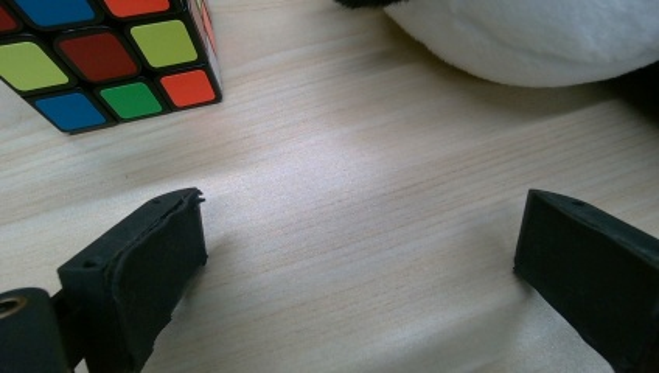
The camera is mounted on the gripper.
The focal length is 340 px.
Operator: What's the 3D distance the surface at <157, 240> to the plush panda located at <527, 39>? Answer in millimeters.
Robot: 97 mm
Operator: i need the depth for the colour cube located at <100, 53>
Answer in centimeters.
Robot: 10 cm
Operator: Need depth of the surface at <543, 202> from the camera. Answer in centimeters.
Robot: 8 cm
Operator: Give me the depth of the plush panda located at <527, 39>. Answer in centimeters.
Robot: 8 cm
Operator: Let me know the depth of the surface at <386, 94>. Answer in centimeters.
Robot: 13 cm
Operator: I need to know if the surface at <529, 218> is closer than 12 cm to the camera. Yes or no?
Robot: yes
